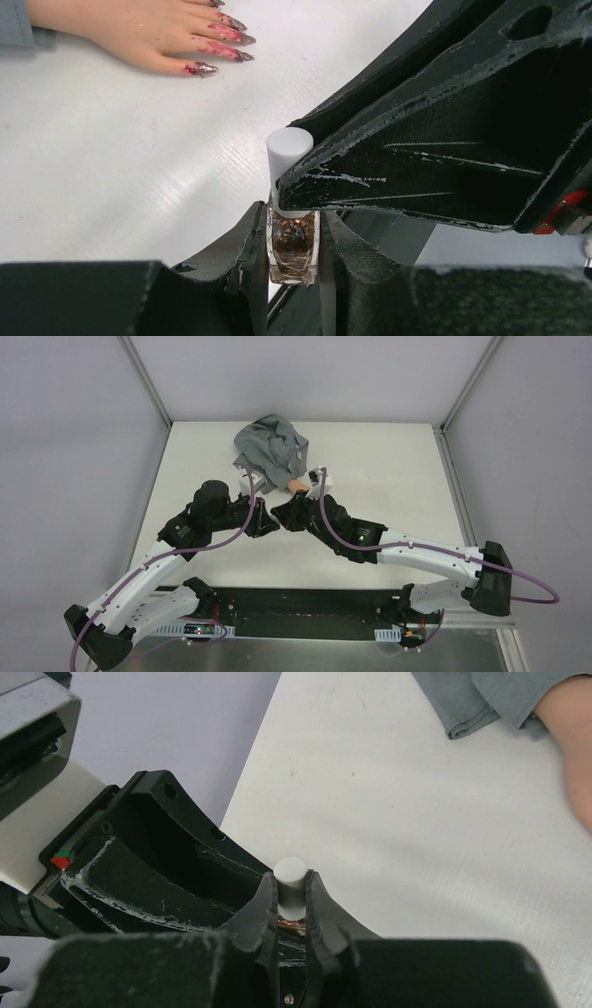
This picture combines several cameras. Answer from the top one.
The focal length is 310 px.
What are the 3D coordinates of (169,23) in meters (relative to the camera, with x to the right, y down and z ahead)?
(-0.129, -0.146, 0.314)

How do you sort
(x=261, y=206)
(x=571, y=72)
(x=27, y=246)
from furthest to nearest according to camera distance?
(x=27, y=246), (x=261, y=206), (x=571, y=72)

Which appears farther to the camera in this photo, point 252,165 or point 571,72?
point 252,165

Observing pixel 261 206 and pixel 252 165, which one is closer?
pixel 261 206

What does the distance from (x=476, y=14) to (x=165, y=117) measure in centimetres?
31.4

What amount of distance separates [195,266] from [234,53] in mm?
335

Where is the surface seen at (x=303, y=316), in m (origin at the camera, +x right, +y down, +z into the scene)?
(0.009, 0.176, 0.365)

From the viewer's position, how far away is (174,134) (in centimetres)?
33.9

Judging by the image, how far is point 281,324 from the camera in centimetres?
35.3

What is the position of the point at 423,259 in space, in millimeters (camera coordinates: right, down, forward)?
(191, 137, 460)

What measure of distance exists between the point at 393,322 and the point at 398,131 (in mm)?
59

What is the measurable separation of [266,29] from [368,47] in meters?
0.168

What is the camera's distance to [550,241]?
1.966ft

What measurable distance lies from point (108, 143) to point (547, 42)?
13.59 inches

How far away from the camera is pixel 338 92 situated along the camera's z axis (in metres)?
0.111

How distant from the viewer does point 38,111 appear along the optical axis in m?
0.292

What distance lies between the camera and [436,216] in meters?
0.108

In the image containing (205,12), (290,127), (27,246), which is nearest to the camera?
(290,127)

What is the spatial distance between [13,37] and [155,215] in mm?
193

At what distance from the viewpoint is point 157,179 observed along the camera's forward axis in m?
0.325

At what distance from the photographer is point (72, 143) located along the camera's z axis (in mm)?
299

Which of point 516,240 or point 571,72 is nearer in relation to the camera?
point 571,72

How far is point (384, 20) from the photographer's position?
502 mm
